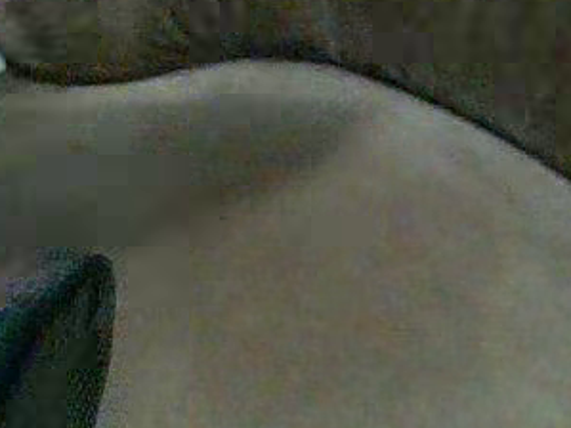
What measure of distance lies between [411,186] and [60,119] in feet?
0.978

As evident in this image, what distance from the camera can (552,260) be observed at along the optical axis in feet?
1.688

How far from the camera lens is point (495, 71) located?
573 mm

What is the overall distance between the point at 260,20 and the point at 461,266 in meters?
0.299

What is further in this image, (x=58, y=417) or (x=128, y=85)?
(x=128, y=85)

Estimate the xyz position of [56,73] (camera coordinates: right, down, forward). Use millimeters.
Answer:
(-203, -124, 693)

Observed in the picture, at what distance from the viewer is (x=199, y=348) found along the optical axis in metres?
0.465

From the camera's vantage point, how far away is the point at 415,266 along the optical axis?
50.4 centimetres

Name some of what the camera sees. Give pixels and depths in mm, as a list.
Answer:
- seat (352, 388): 444 mm

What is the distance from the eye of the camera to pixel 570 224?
1.768 feet

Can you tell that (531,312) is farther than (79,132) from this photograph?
No

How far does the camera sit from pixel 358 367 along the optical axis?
0.452m

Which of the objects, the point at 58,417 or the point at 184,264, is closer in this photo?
the point at 58,417

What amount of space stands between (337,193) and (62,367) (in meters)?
0.475

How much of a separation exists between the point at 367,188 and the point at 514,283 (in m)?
0.125

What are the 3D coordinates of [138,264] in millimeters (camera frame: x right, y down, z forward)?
(-96, 33, 512)

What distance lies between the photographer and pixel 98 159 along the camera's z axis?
59.9cm

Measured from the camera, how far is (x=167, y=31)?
26.50 inches
